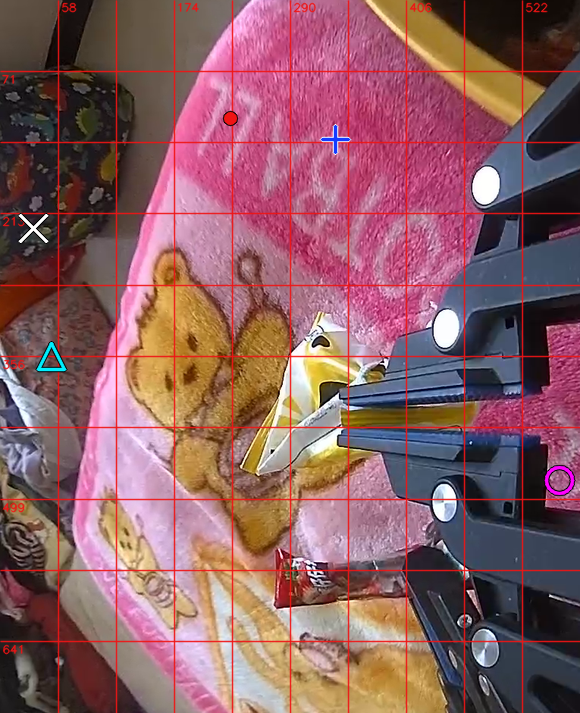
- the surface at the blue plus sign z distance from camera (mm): 221
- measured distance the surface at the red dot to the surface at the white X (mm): 935
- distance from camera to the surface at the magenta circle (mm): 189
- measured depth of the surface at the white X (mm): 973
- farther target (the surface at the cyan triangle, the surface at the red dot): surface at the cyan triangle
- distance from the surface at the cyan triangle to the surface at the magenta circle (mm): 1313
